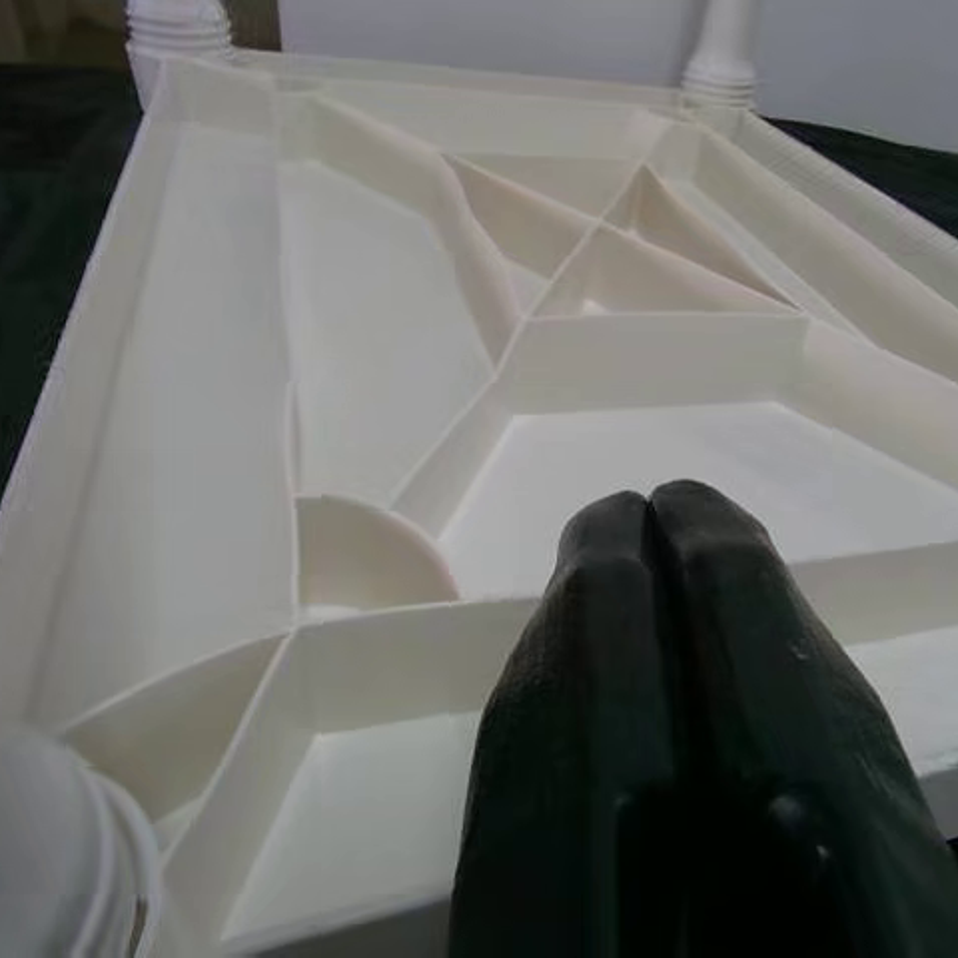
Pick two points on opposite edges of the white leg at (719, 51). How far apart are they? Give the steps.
Actual size ≈ 3.1 cm
Endpoints: (694, 51), (750, 53)
Size in pixels = √((750 - 694)² + (53 - 51)²) = 56 px
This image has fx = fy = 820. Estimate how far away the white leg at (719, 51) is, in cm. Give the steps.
Distance = focal length × actual size / size in pixels = 820 × 3.1 / 56 = 45.4 cm
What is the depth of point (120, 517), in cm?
15.4
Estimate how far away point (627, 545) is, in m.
0.080
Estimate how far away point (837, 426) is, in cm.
23.7
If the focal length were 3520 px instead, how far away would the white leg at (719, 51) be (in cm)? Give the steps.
Distance = focal length × actual size / size in pixels = 3520 × 3.1 / 56 = 194.9 cm
